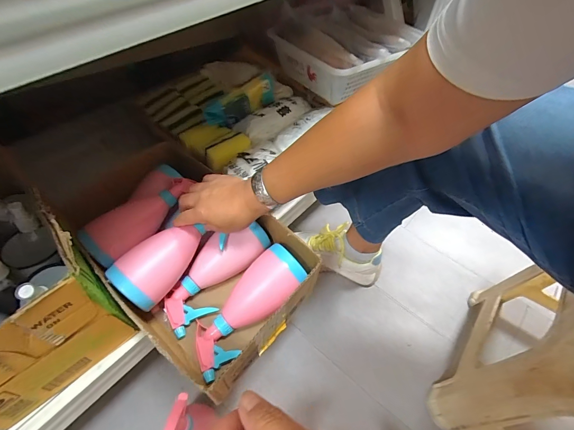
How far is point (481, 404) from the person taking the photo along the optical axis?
1.642 ft

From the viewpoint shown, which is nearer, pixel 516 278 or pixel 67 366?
pixel 67 366

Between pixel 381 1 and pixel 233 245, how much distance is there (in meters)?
0.754

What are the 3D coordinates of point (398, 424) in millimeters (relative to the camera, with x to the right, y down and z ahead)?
(206, 388, 583)

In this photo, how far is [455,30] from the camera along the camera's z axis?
8.99 inches

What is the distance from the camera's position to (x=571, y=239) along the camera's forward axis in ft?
1.186

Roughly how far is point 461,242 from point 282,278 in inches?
23.73

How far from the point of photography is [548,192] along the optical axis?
0.358 metres

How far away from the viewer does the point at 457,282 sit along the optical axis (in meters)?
0.791

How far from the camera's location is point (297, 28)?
73.2 cm

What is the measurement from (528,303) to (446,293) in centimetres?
19.2

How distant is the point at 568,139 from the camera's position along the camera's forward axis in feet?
1.138

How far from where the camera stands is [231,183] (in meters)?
0.454

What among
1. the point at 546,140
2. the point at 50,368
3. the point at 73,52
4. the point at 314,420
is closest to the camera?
the point at 73,52

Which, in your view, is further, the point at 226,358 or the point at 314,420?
the point at 314,420

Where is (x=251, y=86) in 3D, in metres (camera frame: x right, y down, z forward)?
(-0.076, -0.277, 0.680)

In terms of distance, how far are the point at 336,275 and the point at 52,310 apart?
57.1cm

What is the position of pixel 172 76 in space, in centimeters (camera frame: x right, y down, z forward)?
(-28.0, -33.7, 77.0)

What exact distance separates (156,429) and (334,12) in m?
0.956

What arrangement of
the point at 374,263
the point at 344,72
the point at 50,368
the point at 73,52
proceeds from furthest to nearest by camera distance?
the point at 374,263 > the point at 344,72 > the point at 50,368 > the point at 73,52

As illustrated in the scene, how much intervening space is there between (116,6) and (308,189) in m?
0.254

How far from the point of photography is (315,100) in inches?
30.48

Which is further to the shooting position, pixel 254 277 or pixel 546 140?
pixel 254 277
